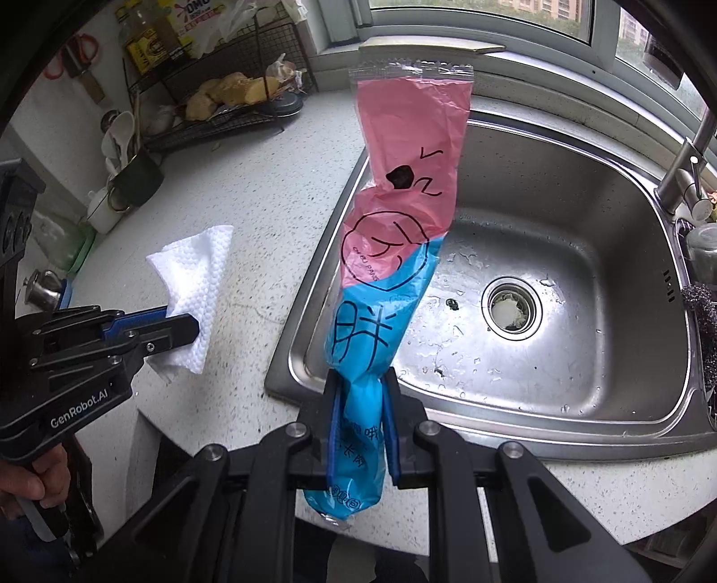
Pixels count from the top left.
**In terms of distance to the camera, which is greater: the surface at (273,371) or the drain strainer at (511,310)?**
The drain strainer at (511,310), it's more distant.

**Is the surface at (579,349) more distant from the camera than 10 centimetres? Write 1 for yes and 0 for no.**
1

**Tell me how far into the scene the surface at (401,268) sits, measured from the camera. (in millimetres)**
Maybe 91 millimetres.

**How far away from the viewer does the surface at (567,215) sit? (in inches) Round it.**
It's roughly 14 inches from the lens.

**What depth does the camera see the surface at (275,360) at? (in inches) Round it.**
Looks like 8 inches.

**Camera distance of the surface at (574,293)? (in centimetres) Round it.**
Somewhere near 36 centimetres.

